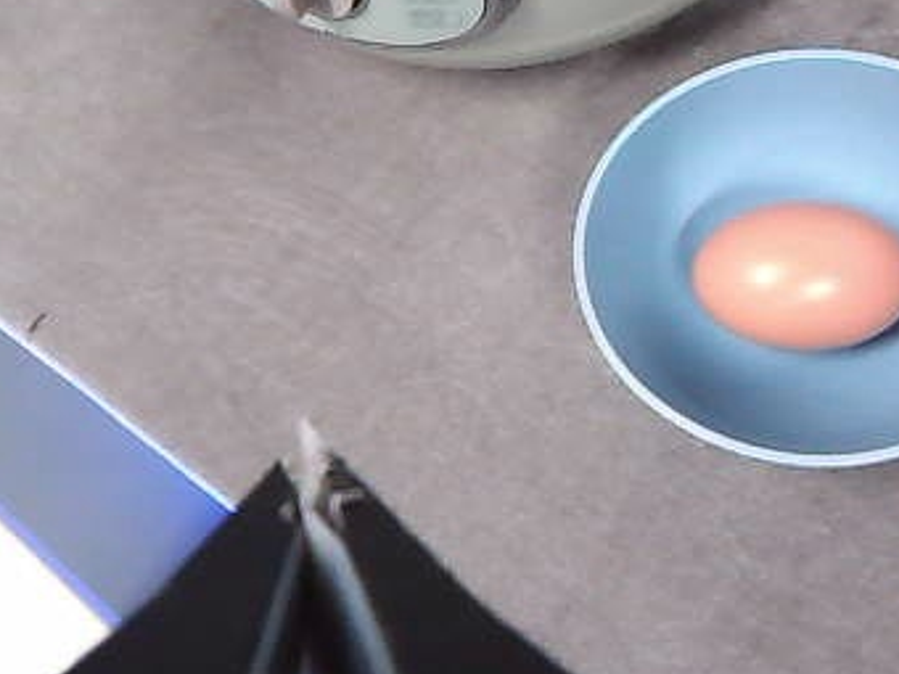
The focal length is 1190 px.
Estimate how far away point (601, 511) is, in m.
0.36
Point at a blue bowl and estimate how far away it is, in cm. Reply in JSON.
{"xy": [876, 136], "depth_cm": 34.9}
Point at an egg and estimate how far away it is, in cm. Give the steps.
Location: (799, 273)
Endpoints: (803, 202), (803, 350)
Apparent size = 350 − 202 = 148 px
Real size ≈ 4.3 cm
Depth = focal length × real size / apparent size = 1190 × 4.3 / 148 = 34.6 cm
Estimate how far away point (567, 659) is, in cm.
35.0
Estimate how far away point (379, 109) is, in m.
0.45
